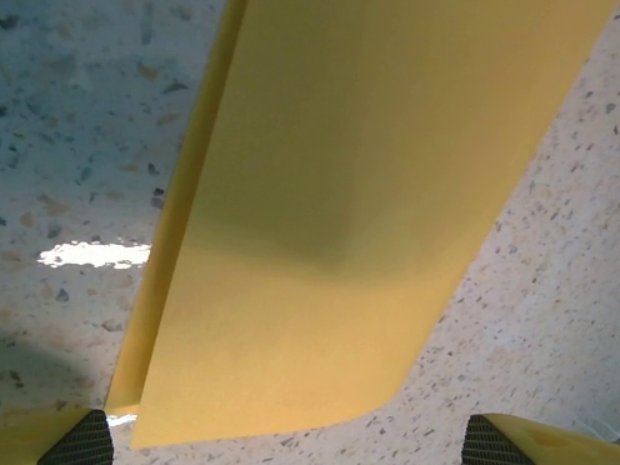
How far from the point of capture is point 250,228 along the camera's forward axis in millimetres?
94

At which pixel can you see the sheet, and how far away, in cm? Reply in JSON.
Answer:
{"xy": [355, 205], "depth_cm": 10.7}

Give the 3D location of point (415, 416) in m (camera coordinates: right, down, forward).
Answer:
(0.039, 0.068, 0.179)

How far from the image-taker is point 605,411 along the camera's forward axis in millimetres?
352

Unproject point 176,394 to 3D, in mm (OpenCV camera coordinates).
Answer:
(-29, 36, 104)

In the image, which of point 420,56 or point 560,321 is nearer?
point 420,56

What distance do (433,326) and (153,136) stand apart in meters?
0.109

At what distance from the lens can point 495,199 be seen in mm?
137

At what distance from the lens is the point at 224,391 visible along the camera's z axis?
0.113 m

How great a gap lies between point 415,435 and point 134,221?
0.498 feet

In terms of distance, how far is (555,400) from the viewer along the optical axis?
26.8 centimetres

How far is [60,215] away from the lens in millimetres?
72

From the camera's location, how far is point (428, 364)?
163mm

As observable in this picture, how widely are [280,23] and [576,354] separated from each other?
237 millimetres

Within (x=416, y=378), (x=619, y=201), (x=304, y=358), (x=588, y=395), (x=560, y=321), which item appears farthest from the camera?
(x=588, y=395)

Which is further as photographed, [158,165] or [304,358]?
[304,358]

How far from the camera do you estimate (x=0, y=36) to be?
58 millimetres

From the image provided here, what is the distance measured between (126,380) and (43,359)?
1.8 centimetres
